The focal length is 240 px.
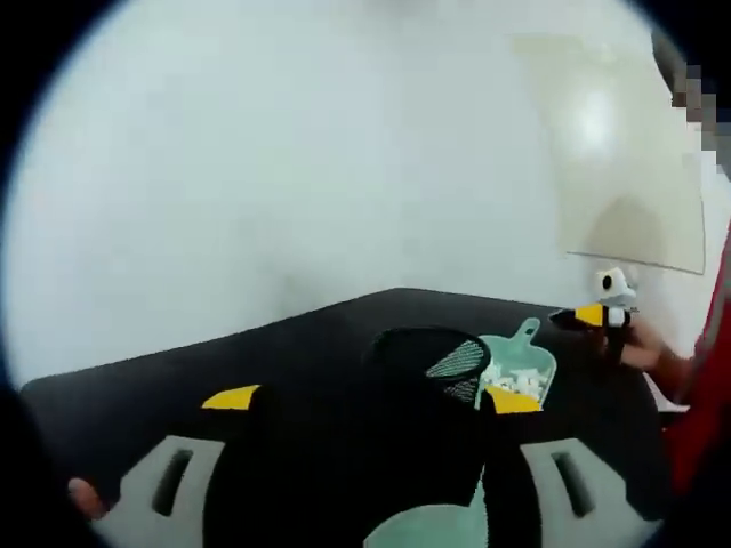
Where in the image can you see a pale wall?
(286,171)

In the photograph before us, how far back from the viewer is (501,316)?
486 millimetres

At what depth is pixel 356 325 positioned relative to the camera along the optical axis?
47.7 cm

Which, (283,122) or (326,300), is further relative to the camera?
(326,300)

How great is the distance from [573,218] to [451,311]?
1.410 feet

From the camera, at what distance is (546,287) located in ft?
1.79

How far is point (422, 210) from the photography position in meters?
0.76

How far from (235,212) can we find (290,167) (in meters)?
0.17

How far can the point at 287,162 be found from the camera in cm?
47.7

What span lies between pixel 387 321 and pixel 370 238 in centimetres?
30.7

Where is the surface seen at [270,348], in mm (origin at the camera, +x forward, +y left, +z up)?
(367, 169, -113)

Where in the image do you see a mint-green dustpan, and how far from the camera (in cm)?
(523,368), 23.1 cm

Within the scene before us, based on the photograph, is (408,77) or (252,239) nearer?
(252,239)

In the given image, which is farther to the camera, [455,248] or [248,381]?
[455,248]

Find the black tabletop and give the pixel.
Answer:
(171, 383)

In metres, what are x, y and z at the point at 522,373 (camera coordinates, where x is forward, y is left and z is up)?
(0.222, -0.173, -0.106)

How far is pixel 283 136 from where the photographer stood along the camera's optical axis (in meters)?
0.45

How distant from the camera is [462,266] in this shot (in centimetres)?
71.2

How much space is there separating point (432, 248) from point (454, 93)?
0.54 m

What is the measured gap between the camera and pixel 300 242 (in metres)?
0.54
